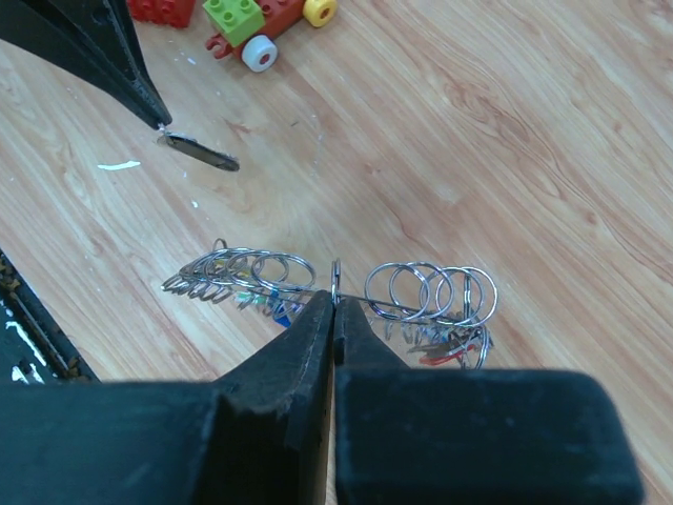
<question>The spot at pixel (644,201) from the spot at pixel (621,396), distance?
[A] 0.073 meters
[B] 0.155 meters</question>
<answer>[B] 0.155 meters</answer>
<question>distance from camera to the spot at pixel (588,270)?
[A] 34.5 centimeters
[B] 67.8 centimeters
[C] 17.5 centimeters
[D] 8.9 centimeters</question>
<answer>[A] 34.5 centimeters</answer>
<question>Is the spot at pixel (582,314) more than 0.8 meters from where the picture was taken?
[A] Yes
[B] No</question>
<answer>[B] No</answer>
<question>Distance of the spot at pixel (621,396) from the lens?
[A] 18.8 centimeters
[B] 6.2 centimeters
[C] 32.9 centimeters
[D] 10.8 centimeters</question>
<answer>[C] 32.9 centimeters</answer>
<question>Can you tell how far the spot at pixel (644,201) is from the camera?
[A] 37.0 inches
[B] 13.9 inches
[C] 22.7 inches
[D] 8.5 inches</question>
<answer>[B] 13.9 inches</answer>
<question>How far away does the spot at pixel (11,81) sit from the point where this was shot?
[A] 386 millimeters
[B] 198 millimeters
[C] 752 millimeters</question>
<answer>[A] 386 millimeters</answer>
